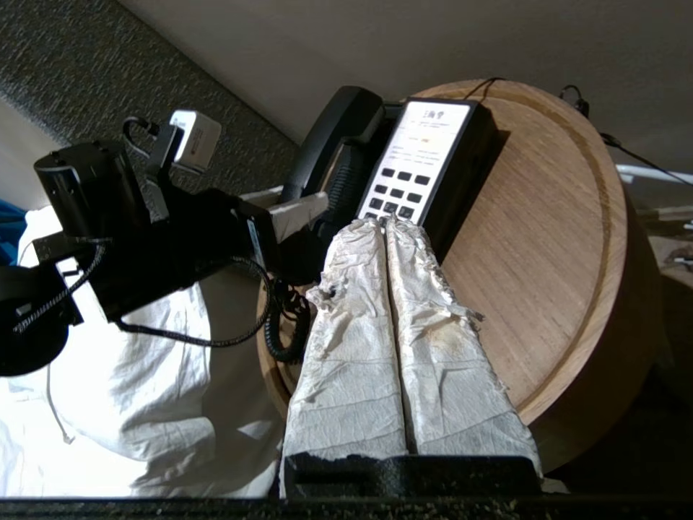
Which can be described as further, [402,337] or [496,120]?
[496,120]

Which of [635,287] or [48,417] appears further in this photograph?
[48,417]

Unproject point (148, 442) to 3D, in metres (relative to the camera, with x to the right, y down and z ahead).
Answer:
(-0.276, 0.254, 0.645)

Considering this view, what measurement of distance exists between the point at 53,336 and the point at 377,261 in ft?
0.981

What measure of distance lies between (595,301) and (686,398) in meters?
0.546

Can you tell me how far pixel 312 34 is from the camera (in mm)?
619

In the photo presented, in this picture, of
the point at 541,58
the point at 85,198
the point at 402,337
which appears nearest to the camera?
the point at 402,337

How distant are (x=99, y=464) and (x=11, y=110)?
526 millimetres

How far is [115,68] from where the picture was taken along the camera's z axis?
1.989 feet

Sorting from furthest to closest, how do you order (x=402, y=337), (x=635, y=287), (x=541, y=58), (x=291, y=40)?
(x=291, y=40) > (x=541, y=58) > (x=635, y=287) > (x=402, y=337)

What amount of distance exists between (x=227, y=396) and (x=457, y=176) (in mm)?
525

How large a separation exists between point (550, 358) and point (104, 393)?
591 mm

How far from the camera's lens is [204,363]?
0.686 metres

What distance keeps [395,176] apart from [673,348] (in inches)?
23.88

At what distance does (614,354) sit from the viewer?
1.143ft

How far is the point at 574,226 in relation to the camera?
363 millimetres

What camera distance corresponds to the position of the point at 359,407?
7.9 cm

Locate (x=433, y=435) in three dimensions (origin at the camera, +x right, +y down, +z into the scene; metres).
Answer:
(0.014, 0.028, 0.075)

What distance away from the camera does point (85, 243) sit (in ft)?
1.054

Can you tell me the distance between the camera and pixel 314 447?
0.073 meters

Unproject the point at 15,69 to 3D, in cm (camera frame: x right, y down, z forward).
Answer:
(-37.8, -21.7, 52.7)

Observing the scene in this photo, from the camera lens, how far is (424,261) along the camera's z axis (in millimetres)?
109

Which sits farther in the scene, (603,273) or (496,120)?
(496,120)
